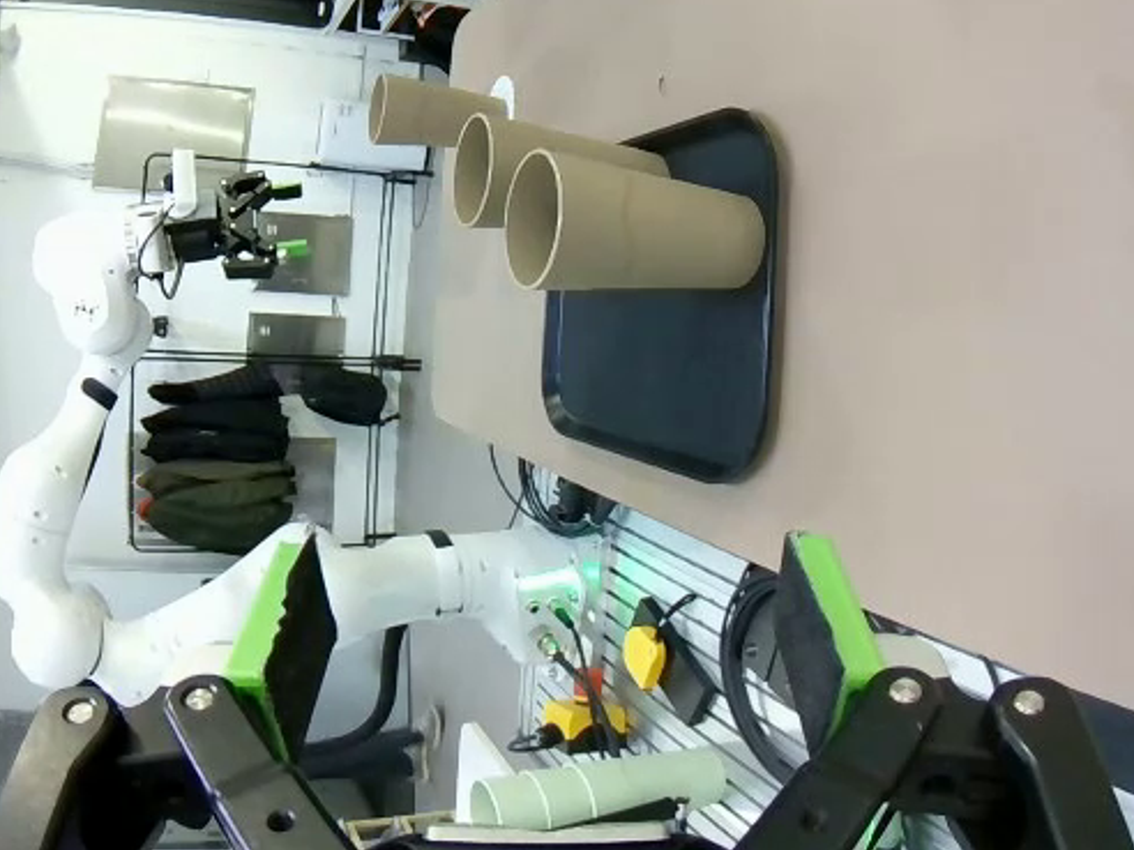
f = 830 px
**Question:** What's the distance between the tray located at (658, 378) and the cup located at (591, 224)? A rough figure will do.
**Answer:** 22 centimetres

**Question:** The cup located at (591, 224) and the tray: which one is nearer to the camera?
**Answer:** the cup

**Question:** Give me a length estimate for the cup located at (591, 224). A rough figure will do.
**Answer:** 17 centimetres

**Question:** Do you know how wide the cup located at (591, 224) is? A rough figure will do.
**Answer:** 7 centimetres

